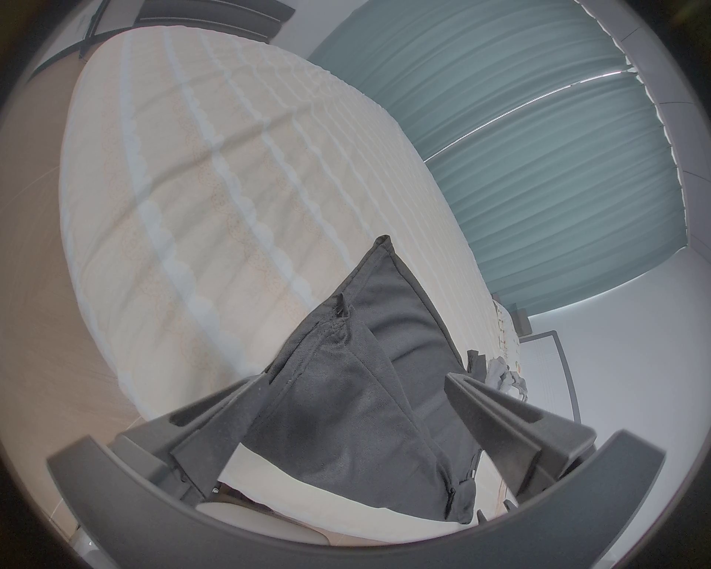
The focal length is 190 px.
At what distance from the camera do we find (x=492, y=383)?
0.51m

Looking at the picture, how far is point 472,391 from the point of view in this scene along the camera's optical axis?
0.07 meters

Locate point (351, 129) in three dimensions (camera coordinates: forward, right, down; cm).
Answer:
(38.3, -0.8, -37.2)

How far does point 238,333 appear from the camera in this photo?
118 mm

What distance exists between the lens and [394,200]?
0.40 metres

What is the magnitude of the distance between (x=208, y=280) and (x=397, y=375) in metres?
0.22

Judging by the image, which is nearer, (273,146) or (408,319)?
(273,146)

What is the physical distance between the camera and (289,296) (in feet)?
0.51

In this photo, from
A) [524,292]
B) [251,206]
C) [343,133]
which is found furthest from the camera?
[524,292]

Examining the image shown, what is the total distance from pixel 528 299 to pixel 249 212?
2.18 meters

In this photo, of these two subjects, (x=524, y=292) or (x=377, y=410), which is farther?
(x=524, y=292)

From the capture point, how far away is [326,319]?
0.17 m

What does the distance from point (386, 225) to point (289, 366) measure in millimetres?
273

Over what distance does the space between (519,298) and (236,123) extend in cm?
218.1

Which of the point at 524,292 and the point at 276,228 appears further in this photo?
the point at 524,292

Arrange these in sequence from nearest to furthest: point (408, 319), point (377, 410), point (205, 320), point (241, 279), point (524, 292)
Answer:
1. point (205, 320)
2. point (241, 279)
3. point (377, 410)
4. point (408, 319)
5. point (524, 292)

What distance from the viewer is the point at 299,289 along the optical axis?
0.544 feet

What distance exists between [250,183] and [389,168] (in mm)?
411

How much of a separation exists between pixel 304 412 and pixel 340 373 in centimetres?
4.5

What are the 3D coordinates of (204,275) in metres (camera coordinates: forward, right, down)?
(0.112, -0.104, -0.007)

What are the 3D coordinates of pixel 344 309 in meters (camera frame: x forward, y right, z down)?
(0.186, -0.011, 0.025)

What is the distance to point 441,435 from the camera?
26.1 cm

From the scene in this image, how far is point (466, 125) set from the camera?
1065mm
